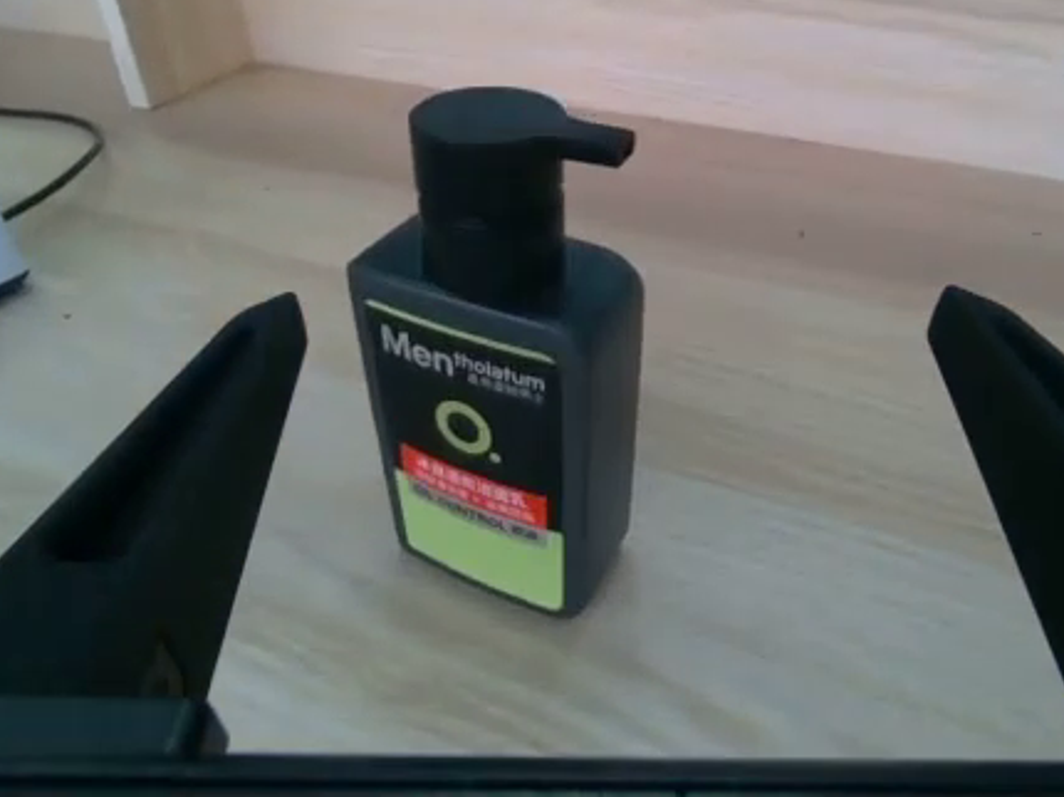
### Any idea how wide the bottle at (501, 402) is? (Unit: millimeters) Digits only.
69

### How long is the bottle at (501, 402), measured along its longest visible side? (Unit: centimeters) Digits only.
12.9

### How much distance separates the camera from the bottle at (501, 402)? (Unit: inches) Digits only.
7.5

